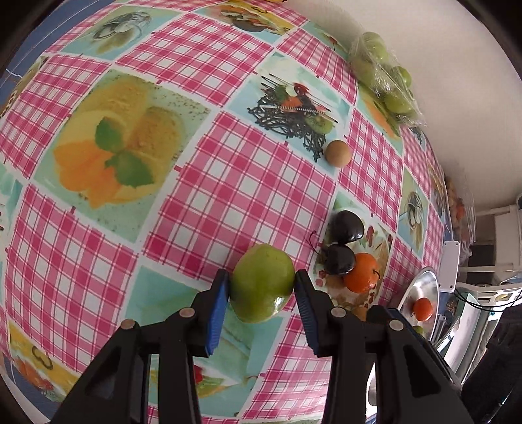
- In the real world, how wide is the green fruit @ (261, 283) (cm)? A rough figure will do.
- Roughly 4cm.
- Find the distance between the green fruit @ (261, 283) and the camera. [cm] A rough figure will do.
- The depth is 10cm.
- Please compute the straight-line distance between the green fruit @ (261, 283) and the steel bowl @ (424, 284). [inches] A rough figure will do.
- My estimate is 12in.
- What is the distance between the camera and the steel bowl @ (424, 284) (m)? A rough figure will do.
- 0.24m.
